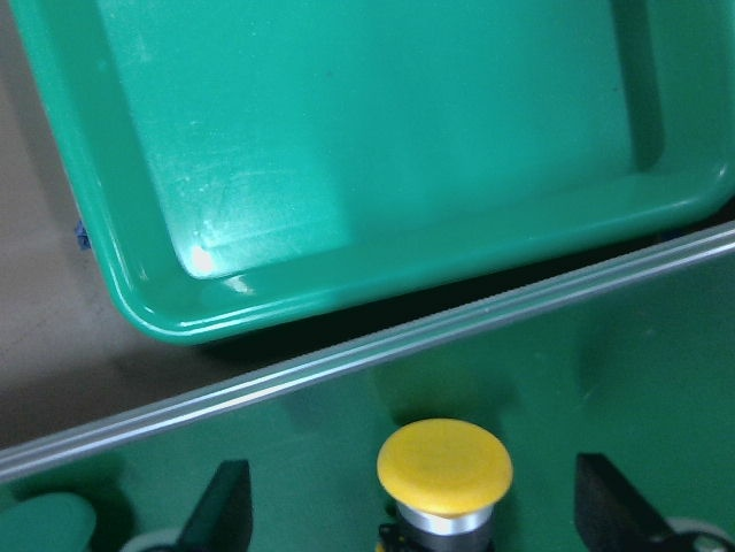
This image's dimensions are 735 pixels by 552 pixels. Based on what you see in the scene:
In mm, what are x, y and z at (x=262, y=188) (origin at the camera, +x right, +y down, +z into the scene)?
(-45, -37, 223)

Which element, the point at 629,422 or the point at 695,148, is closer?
the point at 629,422

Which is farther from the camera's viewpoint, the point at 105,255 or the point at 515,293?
the point at 105,255

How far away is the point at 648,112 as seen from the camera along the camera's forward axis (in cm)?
21.7

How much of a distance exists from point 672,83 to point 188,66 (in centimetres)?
19.1

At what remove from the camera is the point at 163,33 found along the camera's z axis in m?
0.211

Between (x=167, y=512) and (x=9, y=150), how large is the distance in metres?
0.160

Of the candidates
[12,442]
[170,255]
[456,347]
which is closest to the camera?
[456,347]

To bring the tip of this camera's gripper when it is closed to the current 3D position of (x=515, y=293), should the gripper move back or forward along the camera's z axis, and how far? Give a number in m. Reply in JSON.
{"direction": "forward", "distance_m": 0.023}

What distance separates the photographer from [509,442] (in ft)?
0.574

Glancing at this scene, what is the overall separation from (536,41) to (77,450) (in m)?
0.226

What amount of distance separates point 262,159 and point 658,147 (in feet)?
0.533

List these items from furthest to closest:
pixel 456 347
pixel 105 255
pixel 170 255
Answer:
pixel 170 255 → pixel 105 255 → pixel 456 347

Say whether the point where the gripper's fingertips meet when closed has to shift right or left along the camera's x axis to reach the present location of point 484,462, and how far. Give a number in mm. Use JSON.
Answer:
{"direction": "right", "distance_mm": 23}

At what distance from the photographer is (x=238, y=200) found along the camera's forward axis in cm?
22.4

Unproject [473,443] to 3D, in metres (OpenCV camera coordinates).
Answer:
(0.033, 0.053, 0.169)

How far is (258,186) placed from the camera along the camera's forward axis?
0.223m

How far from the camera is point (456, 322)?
175 millimetres

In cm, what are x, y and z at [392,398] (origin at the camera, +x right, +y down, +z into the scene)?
(0.7, 3.9, 17.2)

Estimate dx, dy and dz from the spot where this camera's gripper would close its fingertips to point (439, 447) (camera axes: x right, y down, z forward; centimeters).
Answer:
(1.0, -0.4, 0.8)

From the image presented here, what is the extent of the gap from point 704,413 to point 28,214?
26.8cm

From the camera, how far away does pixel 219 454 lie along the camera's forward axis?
0.575 ft

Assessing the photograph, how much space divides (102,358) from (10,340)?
0.041m

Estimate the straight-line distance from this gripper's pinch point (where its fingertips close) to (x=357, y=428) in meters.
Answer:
0.022

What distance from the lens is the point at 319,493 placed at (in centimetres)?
17.8

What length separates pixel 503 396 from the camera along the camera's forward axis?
171 mm

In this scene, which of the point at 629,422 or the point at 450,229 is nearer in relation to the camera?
the point at 629,422
